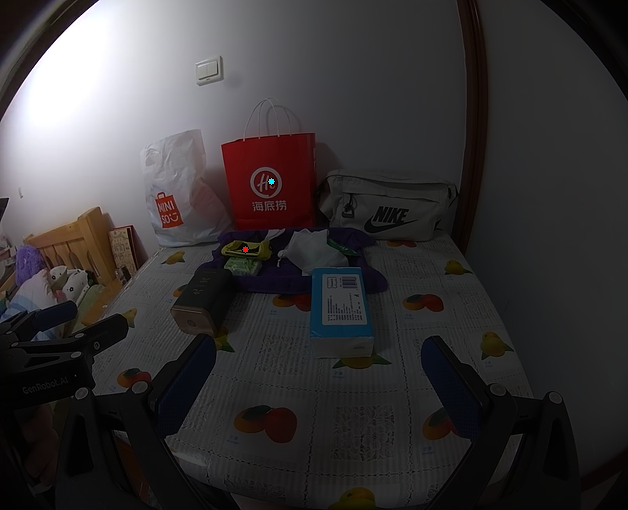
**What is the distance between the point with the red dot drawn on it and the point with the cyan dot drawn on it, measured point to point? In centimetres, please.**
roughly 19.0 cm

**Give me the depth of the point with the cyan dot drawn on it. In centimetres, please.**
Maybe 58.1 cm.

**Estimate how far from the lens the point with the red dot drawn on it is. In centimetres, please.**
53.7 cm.

